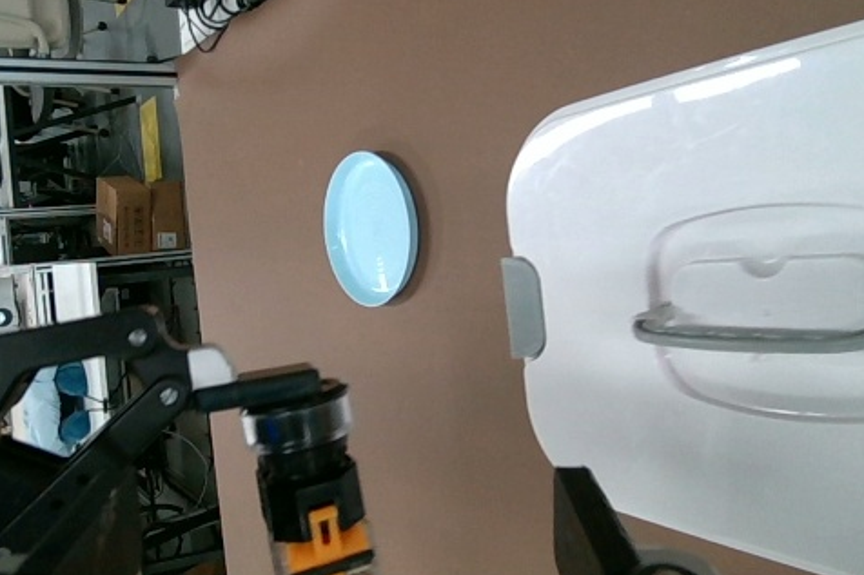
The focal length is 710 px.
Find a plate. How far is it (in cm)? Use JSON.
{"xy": [371, 209], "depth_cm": 84.8}
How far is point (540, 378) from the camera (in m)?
0.44
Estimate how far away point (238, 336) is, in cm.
124.1
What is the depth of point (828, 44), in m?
0.29
